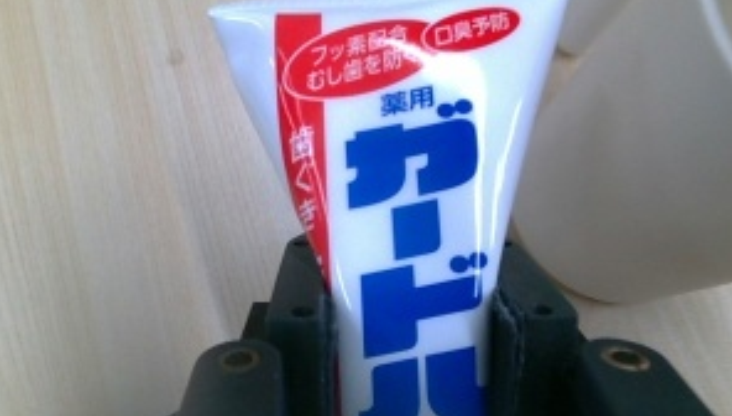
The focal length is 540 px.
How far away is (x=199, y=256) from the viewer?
165 mm

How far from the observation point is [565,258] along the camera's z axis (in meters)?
0.156

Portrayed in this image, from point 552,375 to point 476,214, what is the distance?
2.5cm

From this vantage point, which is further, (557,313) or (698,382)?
(698,382)

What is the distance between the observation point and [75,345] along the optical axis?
0.494ft

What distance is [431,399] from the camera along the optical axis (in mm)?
83

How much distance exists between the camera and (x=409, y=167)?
0.259ft

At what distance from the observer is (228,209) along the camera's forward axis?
17.1 cm

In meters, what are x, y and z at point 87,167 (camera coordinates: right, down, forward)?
(-0.089, -0.013, 0.170)

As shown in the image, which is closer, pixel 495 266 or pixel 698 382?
pixel 495 266

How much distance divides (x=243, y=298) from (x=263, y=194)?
0.034 m

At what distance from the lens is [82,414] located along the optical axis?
14.5 cm

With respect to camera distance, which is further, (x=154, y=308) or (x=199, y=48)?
(x=199, y=48)

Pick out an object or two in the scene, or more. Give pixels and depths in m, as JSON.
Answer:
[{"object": "toothpaste tube", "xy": [409, 253], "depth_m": 0.081}]

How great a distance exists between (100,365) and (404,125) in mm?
123

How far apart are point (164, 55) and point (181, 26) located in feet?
0.045

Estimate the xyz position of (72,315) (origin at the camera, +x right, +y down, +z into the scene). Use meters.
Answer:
(-0.086, 0.032, 0.153)

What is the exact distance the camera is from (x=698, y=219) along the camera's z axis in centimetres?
10.9
